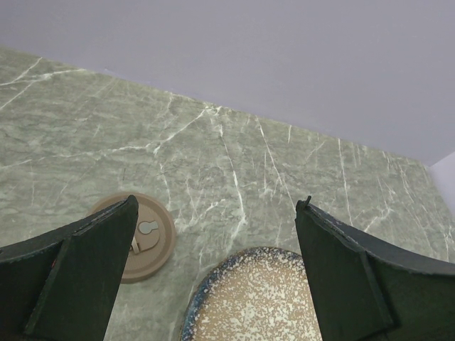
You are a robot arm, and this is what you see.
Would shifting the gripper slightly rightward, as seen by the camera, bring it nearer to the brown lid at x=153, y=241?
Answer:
No.
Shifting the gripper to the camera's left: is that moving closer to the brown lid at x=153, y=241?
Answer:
Yes.
